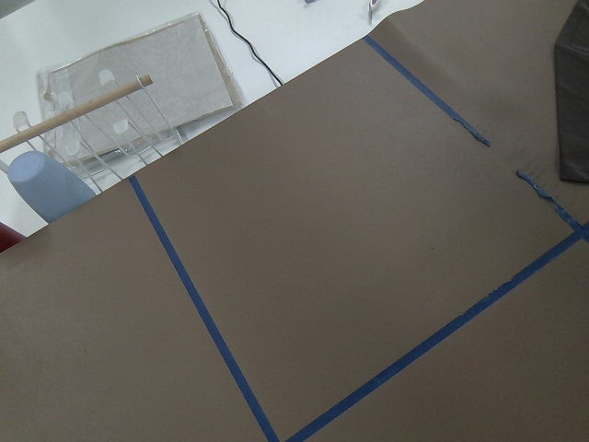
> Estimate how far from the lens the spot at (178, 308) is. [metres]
0.507 metres
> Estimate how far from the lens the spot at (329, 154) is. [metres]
0.566 metres
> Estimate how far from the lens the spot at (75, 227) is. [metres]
0.576 metres
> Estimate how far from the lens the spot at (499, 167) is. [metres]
0.523 metres
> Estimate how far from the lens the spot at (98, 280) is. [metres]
0.538 metres
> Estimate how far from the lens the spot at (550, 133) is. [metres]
0.533 metres
